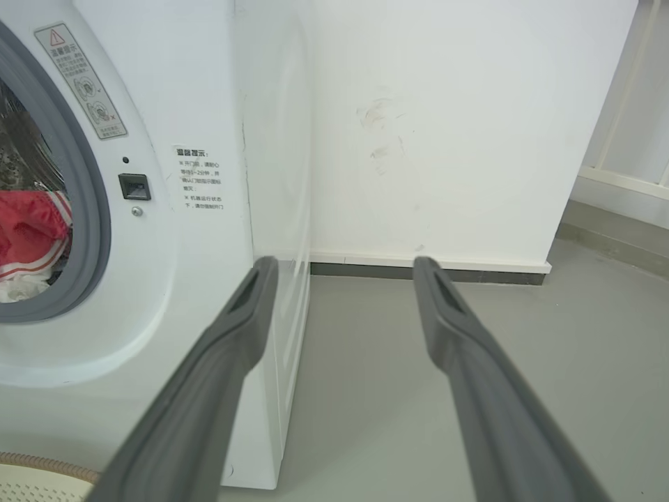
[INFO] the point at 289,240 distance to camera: 0.508 meters
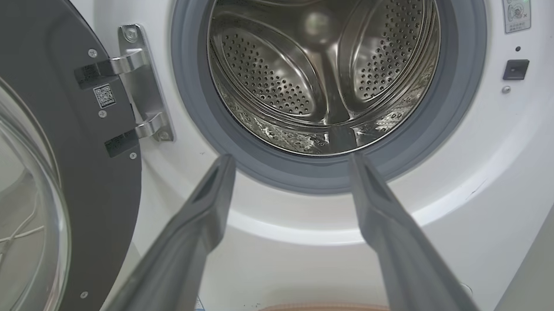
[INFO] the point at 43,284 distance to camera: 0.249 meters
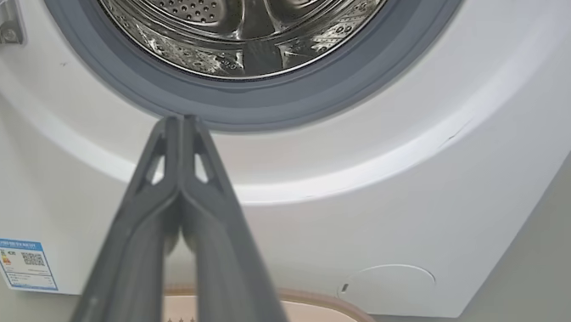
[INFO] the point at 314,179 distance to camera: 0.460 meters
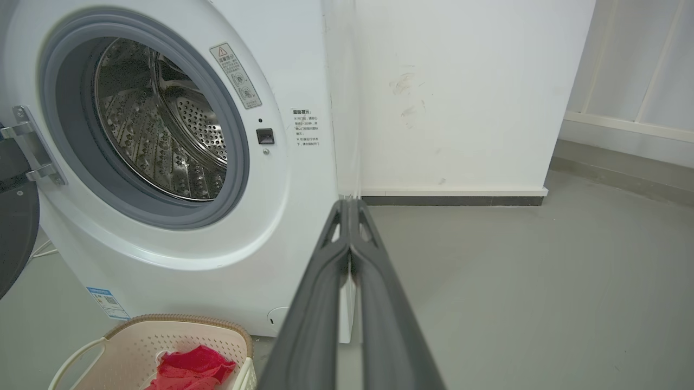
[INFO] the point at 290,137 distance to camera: 0.353 meters
